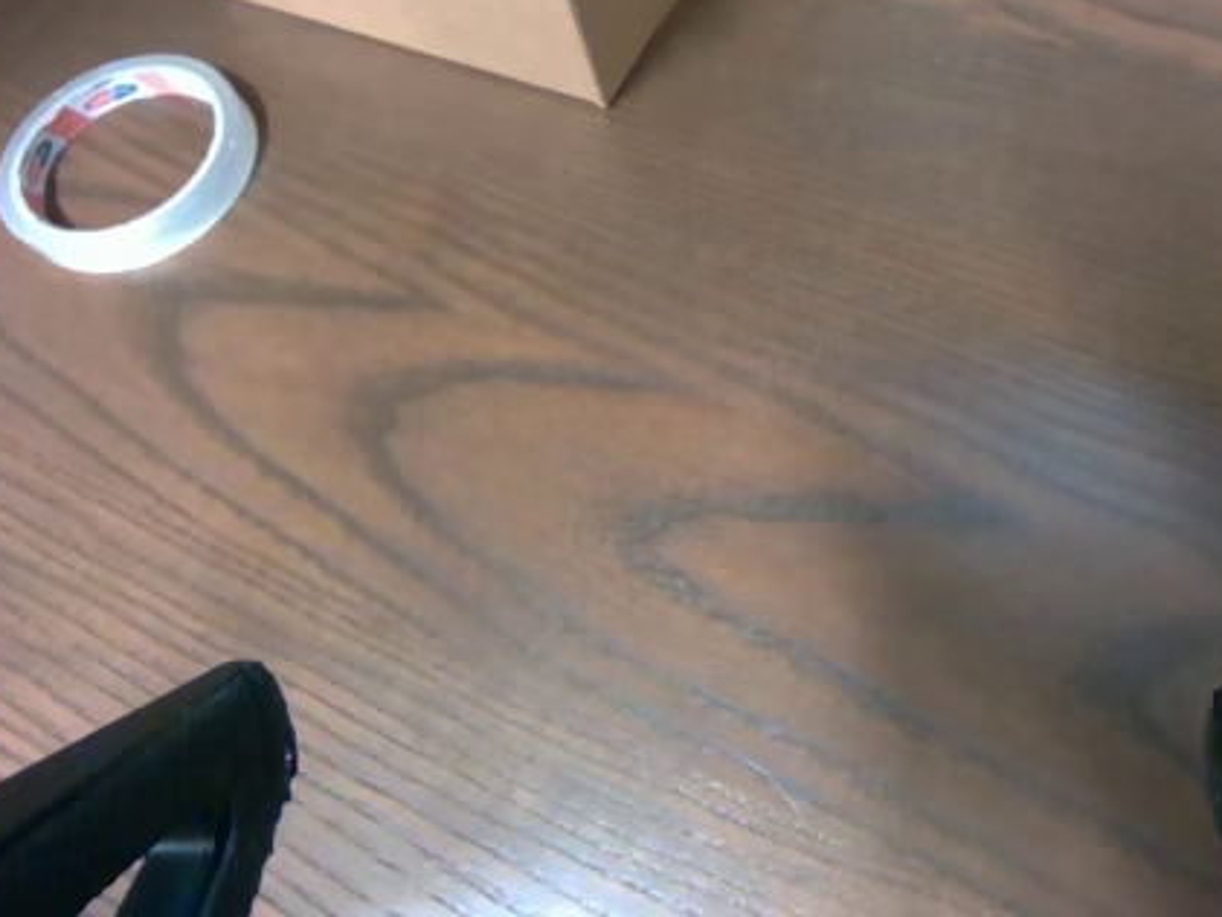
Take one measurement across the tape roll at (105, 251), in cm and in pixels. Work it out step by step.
Physical size: about 9.1 cm
Edge pixels: (23, 243), (229, 88)
Size in pixels = sqrt((229 - 23)^2 + (243 - 88)^2) = 258 px
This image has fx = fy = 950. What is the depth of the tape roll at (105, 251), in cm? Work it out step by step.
Distance from the camera = focal length * physical size / size in pixels = 950 * 9.1 / 258 = 33.5 cm
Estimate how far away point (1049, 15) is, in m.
0.348
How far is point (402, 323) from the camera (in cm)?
31.5
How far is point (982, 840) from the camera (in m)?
0.235
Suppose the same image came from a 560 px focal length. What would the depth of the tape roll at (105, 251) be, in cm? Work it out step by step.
Distance from the camera = focal length * physical size / size in pixels = 560 * 9.1 / 258 = 19.8 cm
